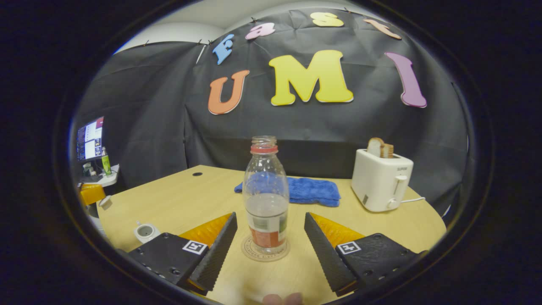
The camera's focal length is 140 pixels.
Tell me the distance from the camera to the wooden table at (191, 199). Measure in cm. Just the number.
41.4
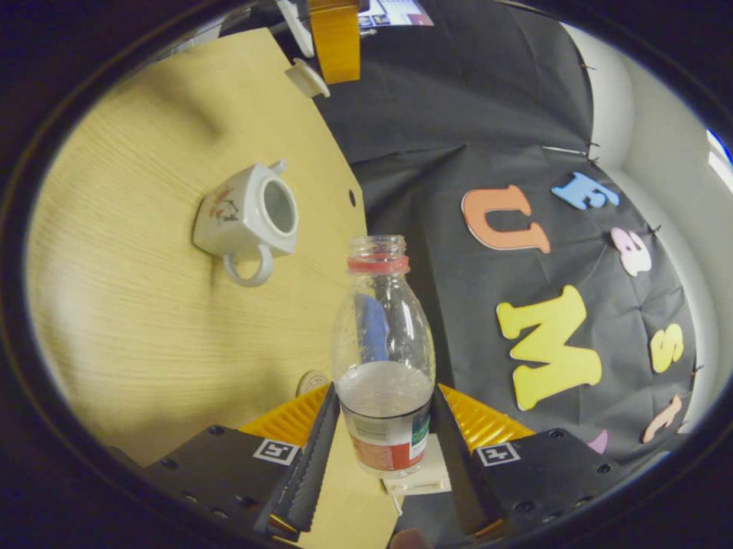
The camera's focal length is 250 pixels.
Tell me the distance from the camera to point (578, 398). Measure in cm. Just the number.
42.0
